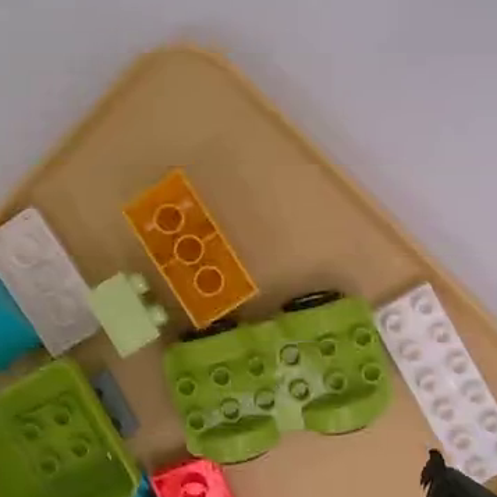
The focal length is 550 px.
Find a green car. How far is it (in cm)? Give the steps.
Location: (305, 368)
Edges: (177, 408), (382, 347)
Apparent span = sqrt((382 - 177)^2 + (408 - 347)^2) = 214 px
Physical span ≈ 9.5 cm
Depth = focal length * physical span / apparent span = 550 * 9.5 / 214 = 24.4 cm
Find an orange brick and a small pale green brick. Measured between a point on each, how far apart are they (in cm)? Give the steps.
Orange brick: pixel (184, 242), depth ≈ 24.0 cm
Small pale green brick: pixel (132, 322), depth ≈ 23.3 cm
Gap in the image plane ≈ 4.1 cm
Depth gap = 24.0 - 23.3 = 0.7 cm
Total distance = sqrt(gap in the image plane^2 + depth gap^2) = sqrt(4.1^2 + 0.7^2) = 4.2 cm
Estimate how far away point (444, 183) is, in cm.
25.8
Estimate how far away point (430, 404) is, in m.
0.254
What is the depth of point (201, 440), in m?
0.241
